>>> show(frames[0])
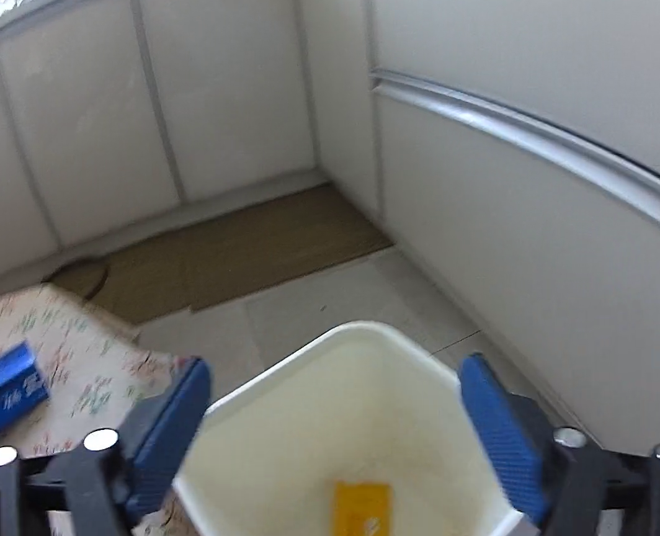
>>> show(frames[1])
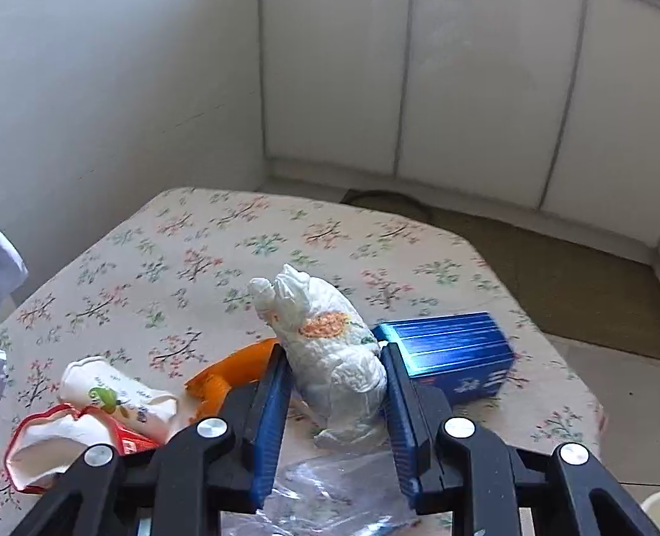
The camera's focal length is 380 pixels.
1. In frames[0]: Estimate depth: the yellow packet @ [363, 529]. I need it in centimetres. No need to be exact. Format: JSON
{"result_cm": 39}
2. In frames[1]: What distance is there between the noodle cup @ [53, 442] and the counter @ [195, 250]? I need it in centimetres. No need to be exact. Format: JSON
{"result_cm": 29}
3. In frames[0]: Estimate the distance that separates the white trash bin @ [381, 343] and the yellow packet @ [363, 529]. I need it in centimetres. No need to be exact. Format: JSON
{"result_cm": 26}
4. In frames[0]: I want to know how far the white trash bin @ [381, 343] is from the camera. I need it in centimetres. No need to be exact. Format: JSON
{"result_cm": 33}
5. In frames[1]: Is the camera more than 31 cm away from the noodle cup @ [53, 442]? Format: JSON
{"result": false}
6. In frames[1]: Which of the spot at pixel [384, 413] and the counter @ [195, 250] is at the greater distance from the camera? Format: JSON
{"result": "counter @ [195, 250]"}
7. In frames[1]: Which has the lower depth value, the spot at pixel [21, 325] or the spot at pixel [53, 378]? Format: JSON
{"result": "spot at pixel [53, 378]"}
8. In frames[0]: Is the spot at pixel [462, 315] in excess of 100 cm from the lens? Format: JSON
{"result": false}
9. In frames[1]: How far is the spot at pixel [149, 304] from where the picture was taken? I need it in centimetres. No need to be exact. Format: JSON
{"result_cm": 36}
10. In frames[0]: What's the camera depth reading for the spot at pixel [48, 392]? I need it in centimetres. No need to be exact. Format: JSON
{"result_cm": 30}
